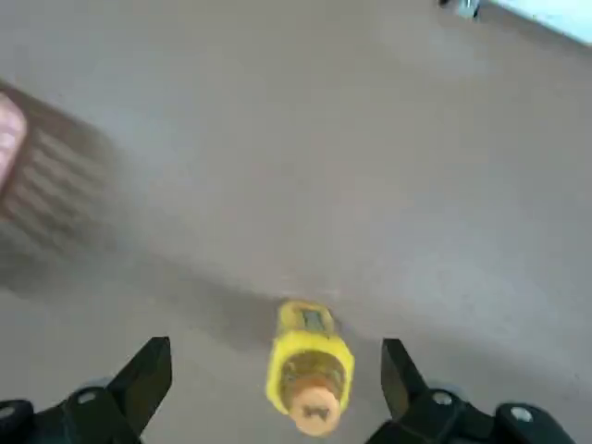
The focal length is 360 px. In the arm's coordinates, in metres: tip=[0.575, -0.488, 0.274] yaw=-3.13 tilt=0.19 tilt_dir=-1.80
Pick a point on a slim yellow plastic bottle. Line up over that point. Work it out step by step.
Slim yellow plastic bottle: at (311, 363)
Spot straight below the gripper: (284, 282)
Error right in the picture: about 0.023 m
Error up in the picture: about -0.054 m
Picture right, in the arm's axes = (cos(yaw), sin(yaw)) = (cos(-3.13), sin(-3.13)) = (-1.000, -0.012)
Picture up, in the arm's axes = (-sin(yaw), cos(yaw)) = (0.012, -1.000)
Move = error right * picture right + error up * picture up = 0.023 * (-1.000, -0.012) + (-0.054) * (0.012, -1.000) = (-0.024, 0.054) m
Target = tip + move = (0.575, -0.488) + (-0.024, 0.054) = (0.551, -0.434) m
Length of the move = sqrt((-0.024)^2 + 0.054^2) = 0.059 m
Lined up to begin with (within 0.02 m)? 0.059 >= 0.02, so no
